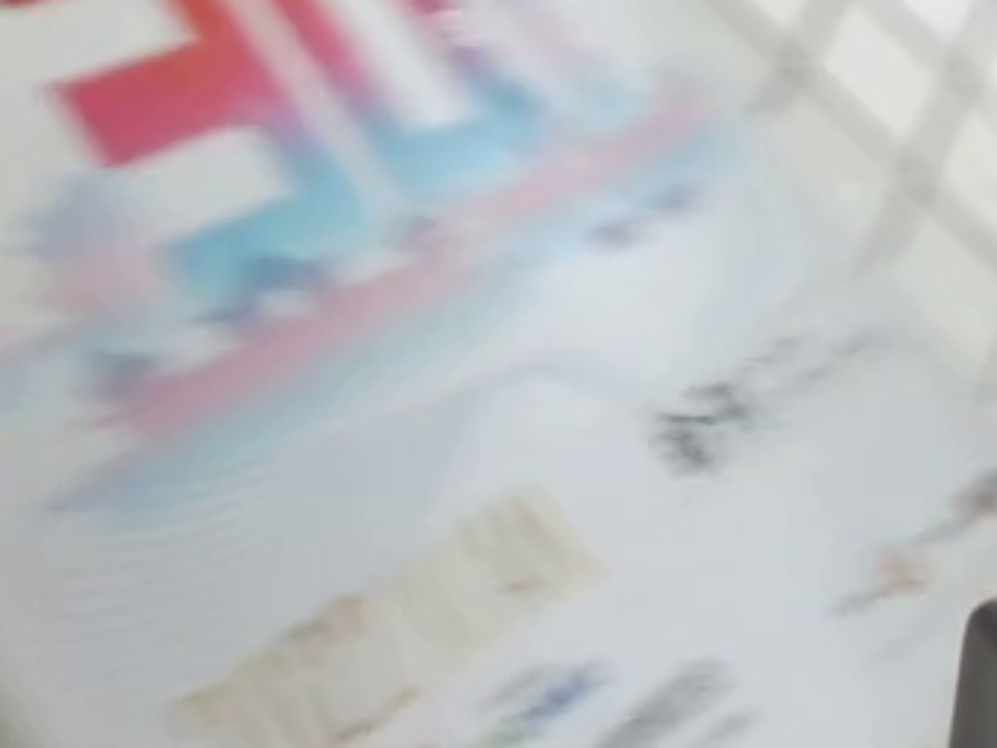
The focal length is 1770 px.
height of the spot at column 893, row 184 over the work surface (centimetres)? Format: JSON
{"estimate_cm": 0.0}
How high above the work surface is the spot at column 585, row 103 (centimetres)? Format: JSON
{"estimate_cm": 1.6}
